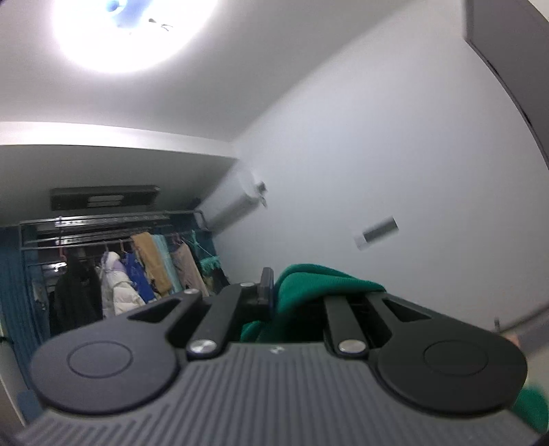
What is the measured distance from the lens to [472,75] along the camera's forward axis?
1.176 meters

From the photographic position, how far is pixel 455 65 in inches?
49.01

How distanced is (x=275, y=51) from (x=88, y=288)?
2.233 meters

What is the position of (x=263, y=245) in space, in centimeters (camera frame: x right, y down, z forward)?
(-12.0, 27.4, 231.8)

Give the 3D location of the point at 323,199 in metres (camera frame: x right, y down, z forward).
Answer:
(0.366, -0.128, 1.974)

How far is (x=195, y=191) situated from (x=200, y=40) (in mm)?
1490

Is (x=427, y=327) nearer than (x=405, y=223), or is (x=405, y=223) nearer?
(x=427, y=327)

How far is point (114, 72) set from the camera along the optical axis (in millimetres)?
1139

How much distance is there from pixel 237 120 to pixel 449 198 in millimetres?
1832

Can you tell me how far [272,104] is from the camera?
2.134 metres

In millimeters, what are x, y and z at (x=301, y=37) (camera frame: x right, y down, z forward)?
(187, -1339, 1565)

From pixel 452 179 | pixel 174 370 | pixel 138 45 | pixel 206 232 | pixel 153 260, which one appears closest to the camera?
pixel 174 370

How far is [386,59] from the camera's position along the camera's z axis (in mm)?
1561

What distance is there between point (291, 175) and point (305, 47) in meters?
1.083

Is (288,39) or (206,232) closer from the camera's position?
(288,39)

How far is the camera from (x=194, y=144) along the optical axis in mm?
2018

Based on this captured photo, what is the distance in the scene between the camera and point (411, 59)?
1443 mm

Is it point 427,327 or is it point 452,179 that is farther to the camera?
point 452,179

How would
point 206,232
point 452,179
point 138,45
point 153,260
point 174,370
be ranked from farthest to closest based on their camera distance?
point 206,232 > point 153,260 > point 452,179 > point 138,45 > point 174,370

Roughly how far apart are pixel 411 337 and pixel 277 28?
1916 mm

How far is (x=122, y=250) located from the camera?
1650mm

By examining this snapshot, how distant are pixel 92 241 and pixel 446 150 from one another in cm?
270.0

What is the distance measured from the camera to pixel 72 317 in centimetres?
119.8
